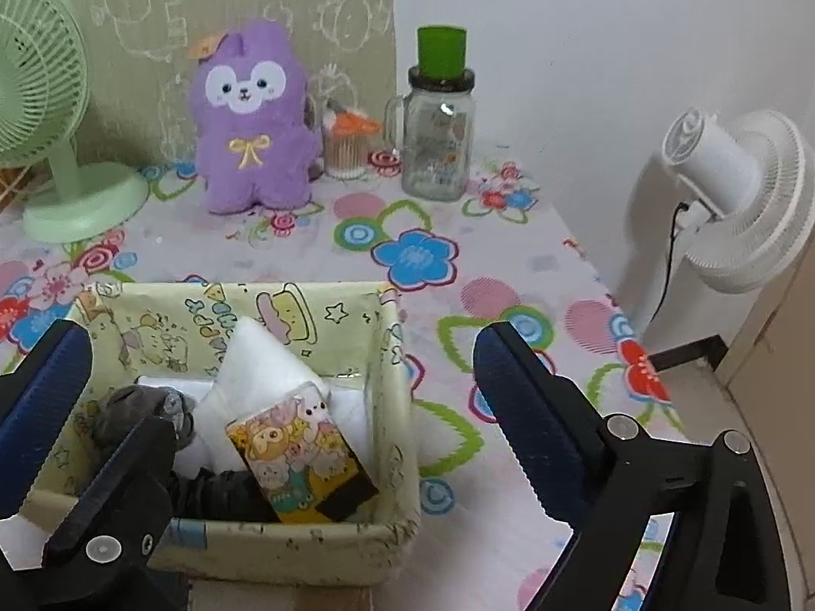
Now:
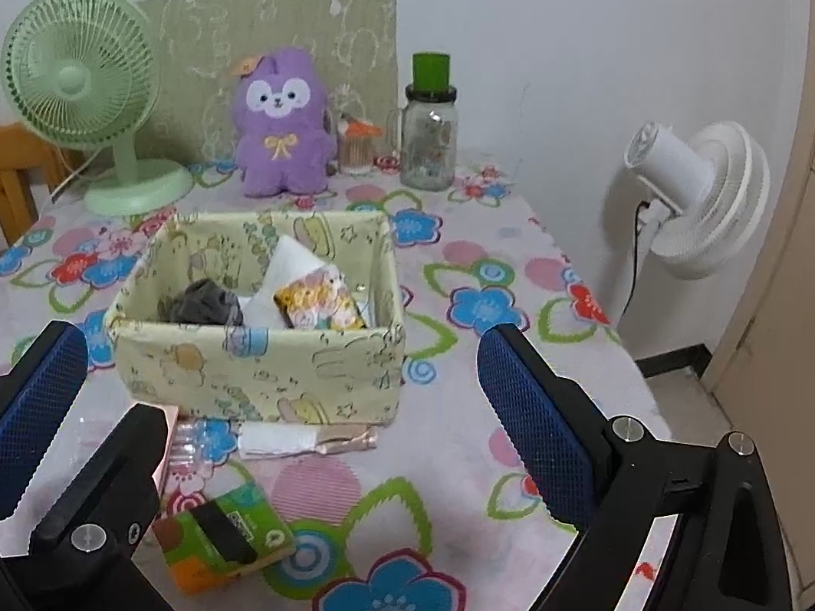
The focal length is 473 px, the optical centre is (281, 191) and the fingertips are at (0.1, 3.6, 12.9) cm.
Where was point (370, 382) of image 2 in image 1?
[364, 565]
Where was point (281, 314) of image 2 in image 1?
[239, 456]
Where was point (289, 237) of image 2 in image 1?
[251, 319]
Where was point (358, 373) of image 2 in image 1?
[346, 562]
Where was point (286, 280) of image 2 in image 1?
[245, 399]
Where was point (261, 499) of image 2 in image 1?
out of view
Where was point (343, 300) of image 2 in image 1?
[326, 438]
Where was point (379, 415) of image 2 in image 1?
[377, 578]
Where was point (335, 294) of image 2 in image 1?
[314, 432]
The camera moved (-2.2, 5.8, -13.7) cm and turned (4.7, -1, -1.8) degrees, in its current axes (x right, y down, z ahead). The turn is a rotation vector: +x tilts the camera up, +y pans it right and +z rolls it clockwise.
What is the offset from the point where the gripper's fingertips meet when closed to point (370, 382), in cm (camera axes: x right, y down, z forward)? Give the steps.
Match in image 1: (364, 565)
Lens distortion: too large to triangulate
Depth by eye ≈ 28.1 cm
Right of the camera ≈ 5.7 cm
Down from the camera ≈ 12.2 cm
From the fingertips = (right, down, depth) - fingertips = (5.7, 12.2, 28.1) - (0.1, 3.6, 12.9) = (5.6, 8.6, 15.2) cm
Between the fingers? no
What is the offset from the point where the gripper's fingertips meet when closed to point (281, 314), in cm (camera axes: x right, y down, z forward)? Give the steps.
Match in image 1: (239, 456)
Lens distortion: too large to triangulate
Depth by eye ≈ 36.8 cm
Right of the camera ≈ 0.0 cm
Down from the camera ≈ 9.8 cm
From the fingertips = (right, down, depth) - fingertips = (0.0, 9.8, 36.8) - (0.1, 3.6, 12.9) = (-0.1, 6.2, 23.9) cm
Between the fingers? no
